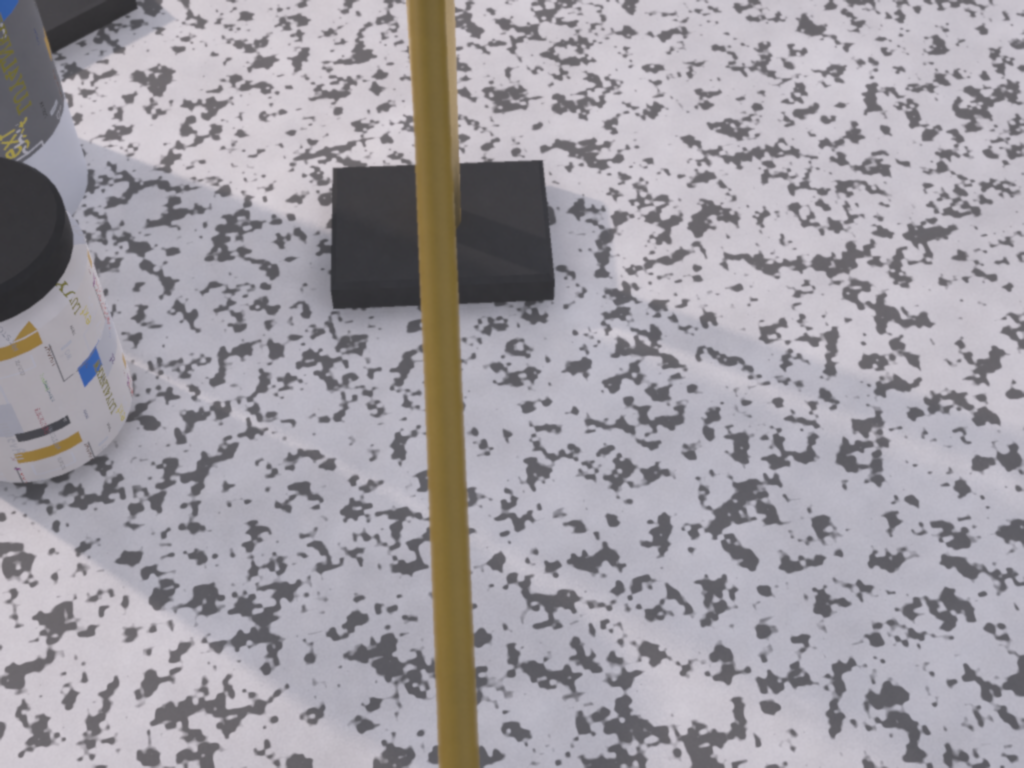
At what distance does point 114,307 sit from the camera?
55.1 cm

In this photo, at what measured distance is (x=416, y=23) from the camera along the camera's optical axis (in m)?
0.254

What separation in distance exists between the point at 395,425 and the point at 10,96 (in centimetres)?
17.6

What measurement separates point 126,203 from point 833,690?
324 millimetres

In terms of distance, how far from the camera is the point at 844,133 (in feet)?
1.992

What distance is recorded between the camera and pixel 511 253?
0.548 metres

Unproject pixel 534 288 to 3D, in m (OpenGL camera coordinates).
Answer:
(0.008, 0.035, -0.546)

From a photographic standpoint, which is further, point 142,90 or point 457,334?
point 142,90

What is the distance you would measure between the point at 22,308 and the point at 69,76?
0.216 metres

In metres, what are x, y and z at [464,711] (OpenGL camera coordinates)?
(-0.007, -0.050, -0.229)

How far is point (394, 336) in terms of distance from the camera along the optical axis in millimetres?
544

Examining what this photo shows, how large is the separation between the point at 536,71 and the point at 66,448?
0.259 meters

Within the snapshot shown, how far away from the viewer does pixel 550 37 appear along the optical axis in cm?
64.0

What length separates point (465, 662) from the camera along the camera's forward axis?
0.231 meters

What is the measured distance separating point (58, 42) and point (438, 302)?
0.444 metres

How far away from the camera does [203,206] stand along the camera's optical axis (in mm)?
581

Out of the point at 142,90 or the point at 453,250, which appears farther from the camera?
the point at 142,90

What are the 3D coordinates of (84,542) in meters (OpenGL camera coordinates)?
(-0.142, -0.053, -0.492)

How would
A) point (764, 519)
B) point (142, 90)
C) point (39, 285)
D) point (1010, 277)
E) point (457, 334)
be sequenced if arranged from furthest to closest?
1. point (142, 90)
2. point (1010, 277)
3. point (764, 519)
4. point (39, 285)
5. point (457, 334)

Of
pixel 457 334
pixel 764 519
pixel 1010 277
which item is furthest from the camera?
pixel 1010 277

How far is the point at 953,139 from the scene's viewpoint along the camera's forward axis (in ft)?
1.987

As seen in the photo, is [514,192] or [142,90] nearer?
[514,192]

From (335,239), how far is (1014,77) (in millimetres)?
298
